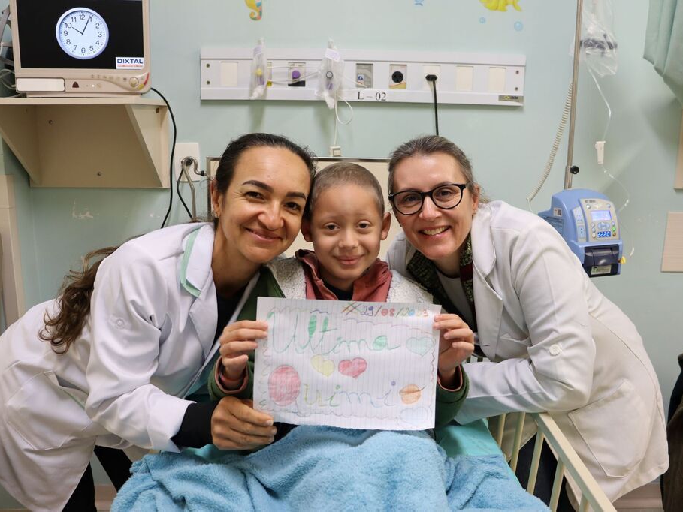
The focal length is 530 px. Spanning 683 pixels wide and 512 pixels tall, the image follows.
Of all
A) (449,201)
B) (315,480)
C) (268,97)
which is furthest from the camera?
(268,97)

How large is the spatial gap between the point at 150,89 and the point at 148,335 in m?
1.01

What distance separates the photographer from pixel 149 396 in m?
1.09

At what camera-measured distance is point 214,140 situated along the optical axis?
1919 millimetres

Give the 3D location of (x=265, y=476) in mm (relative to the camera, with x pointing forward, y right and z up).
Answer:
(987, -140, -407)

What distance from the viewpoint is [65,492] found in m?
1.45

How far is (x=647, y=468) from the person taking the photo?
137 centimetres

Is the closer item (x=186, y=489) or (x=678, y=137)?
(x=186, y=489)

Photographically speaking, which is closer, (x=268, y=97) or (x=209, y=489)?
(x=209, y=489)

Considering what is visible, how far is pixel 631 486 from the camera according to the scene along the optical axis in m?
1.35

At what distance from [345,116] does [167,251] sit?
0.99 m

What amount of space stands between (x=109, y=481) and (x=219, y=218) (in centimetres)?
145

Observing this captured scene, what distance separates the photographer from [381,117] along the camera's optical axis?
194 cm

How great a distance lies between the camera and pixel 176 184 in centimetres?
193

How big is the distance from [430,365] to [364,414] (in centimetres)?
16

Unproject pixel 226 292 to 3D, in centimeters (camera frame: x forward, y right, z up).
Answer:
(129, -28, -9)

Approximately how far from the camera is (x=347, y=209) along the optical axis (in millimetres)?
1120

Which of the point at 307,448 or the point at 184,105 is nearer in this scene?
the point at 307,448

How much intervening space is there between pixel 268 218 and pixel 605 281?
1.55 metres

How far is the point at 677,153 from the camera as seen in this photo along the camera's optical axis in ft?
6.52

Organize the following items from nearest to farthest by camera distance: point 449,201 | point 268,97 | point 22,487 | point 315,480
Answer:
point 315,480 → point 449,201 → point 22,487 → point 268,97

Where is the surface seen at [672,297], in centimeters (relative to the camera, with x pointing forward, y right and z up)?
(210, 131, -16)

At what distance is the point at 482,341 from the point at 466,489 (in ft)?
1.35
